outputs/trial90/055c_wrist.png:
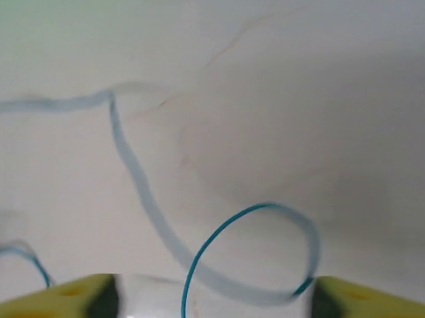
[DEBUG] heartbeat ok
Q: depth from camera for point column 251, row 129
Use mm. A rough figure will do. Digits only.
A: 169
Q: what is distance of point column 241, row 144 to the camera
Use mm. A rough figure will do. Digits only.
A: 169
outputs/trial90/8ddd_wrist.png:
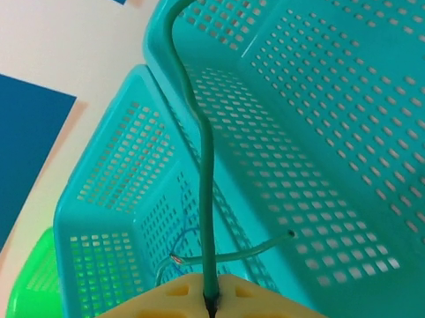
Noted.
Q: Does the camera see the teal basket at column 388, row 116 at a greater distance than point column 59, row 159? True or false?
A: False
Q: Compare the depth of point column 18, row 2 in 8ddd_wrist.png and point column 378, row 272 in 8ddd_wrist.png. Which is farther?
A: point column 18, row 2 in 8ddd_wrist.png
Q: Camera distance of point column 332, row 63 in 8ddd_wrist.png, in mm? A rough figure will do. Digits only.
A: 301
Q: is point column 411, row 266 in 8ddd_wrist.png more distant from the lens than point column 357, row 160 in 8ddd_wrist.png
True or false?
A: False
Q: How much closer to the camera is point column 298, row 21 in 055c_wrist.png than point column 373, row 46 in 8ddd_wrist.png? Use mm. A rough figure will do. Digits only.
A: 111
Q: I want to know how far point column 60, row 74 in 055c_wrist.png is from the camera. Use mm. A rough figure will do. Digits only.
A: 217
